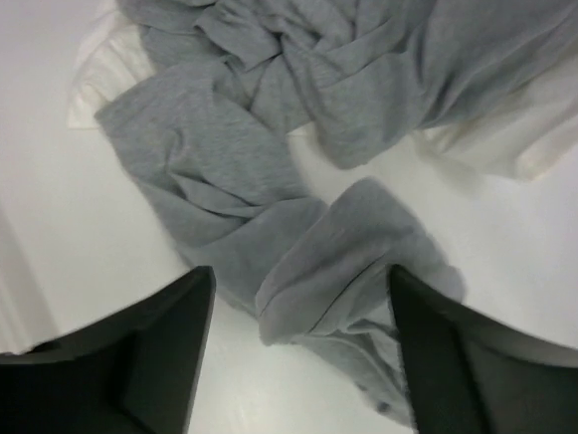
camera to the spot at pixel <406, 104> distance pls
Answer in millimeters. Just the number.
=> 336
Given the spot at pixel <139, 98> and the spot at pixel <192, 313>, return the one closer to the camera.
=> spot at pixel <192, 313>
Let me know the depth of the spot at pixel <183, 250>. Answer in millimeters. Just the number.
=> 323
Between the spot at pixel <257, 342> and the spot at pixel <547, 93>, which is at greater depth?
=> spot at pixel <257, 342>
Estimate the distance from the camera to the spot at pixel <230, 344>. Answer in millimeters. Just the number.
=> 334
